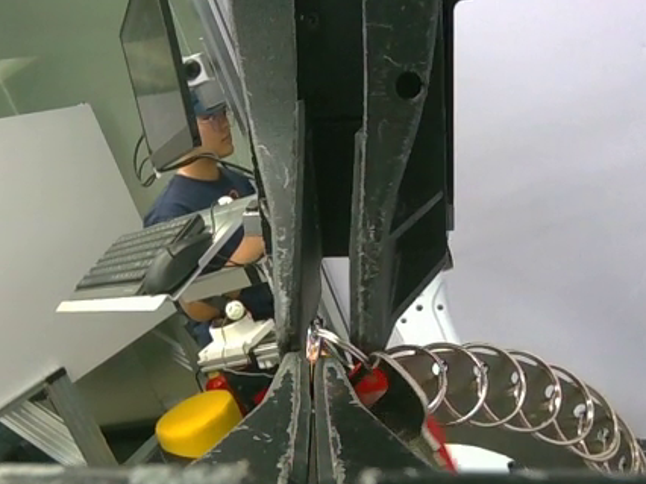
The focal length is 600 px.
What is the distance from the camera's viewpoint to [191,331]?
176.3 cm

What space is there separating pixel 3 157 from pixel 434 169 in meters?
2.430

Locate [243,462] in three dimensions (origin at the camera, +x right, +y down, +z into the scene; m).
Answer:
(-0.011, 0.031, 0.081)

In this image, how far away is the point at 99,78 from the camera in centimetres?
271.3

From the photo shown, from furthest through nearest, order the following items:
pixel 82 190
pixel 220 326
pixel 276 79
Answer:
pixel 82 190
pixel 220 326
pixel 276 79

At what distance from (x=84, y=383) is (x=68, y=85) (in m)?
1.446

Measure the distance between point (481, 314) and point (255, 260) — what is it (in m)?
0.312

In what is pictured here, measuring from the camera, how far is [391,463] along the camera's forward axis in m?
0.080

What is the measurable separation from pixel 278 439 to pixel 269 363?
1328mm

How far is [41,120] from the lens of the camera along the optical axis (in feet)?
8.026

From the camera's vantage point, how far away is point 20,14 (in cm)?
278.9

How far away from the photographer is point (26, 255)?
2.226 m

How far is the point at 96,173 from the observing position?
2617 millimetres

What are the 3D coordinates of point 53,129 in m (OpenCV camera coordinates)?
(-1.117, -0.463, 2.486)

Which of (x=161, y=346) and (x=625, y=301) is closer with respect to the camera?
(x=625, y=301)

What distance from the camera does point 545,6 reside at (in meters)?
0.624

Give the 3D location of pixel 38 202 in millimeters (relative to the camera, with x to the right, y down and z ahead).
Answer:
(-1117, -154, 2332)

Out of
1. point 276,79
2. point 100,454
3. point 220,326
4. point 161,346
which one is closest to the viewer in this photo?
point 276,79

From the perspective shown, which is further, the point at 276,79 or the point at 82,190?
the point at 82,190

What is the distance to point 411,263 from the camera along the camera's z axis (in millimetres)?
199

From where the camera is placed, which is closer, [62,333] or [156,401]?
[62,333]

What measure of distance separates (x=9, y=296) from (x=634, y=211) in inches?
82.96

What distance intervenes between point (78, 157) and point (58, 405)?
3.440 feet
